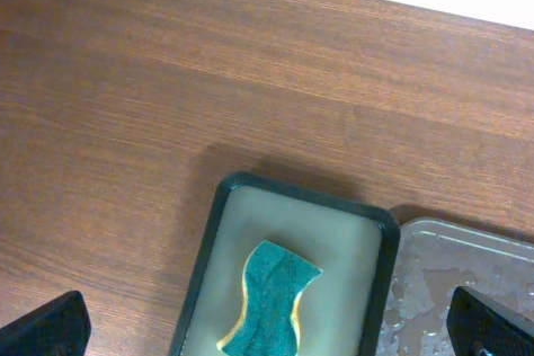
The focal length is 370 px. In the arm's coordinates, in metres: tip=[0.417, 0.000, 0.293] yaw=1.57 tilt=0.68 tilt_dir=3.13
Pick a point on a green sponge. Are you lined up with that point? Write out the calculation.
Green sponge: at (261, 341)
Where the gripper would land if lowered straight down: (267, 276)
Error right in the image ≈ -0.005 m
Error up in the image ≈ -0.061 m
Image right, in the arm's axes = (cos(yaw), sin(yaw)) = (cos(1.57), sin(1.57)) = (0.001, 1.000)
Image up, in the arm's axes = (-sin(yaw), cos(yaw)) = (-1.000, 0.001)
Move = error right × image right + error up × image up = -0.005 × (0.001, 1.000) + (-0.061) × (-1.000, 0.001) = (0.061, -0.005) m
Goal = tip + move = (0.417, 0.000) + (0.061, -0.005) = (0.478, -0.005) m
Length of the move = √(0.061² + (-0.005)²) = 0.061 m
Lined up (within 0.02 m)? 0.061 ≥ 0.02, so no
